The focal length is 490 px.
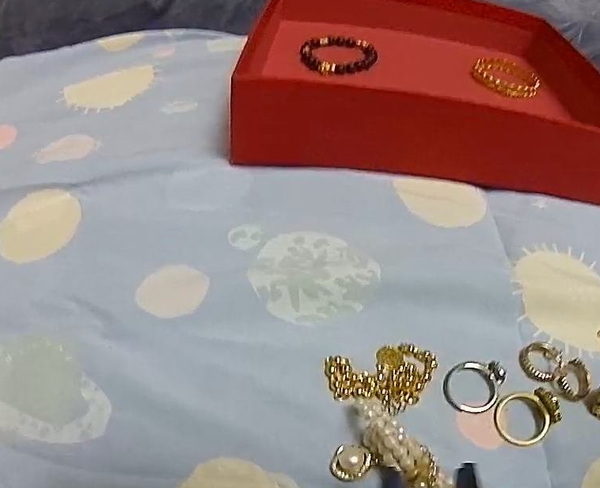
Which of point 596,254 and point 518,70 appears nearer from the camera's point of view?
point 596,254

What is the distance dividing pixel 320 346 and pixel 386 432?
0.04 meters

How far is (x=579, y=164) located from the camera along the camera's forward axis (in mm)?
234

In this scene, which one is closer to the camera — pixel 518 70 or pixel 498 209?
pixel 498 209

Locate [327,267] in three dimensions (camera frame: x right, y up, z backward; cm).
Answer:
(1.1, -0.9, -19.9)

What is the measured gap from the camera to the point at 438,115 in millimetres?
224

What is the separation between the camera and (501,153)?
236 mm

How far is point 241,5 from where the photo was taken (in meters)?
0.72

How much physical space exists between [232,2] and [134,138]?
566 mm

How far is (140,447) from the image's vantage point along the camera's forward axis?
0.466ft

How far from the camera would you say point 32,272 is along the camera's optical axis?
0.19 m

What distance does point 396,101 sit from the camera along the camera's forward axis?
0.722 feet

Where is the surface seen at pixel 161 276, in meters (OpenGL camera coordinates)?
(-0.056, -0.010, -0.192)

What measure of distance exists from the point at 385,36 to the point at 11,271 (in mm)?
343

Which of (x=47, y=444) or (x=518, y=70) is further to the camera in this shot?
(x=518, y=70)

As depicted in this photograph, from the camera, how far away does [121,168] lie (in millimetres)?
243

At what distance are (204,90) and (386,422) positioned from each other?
24.1 cm

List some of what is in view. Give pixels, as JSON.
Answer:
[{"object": "pearl strand", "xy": [418, 476]}]
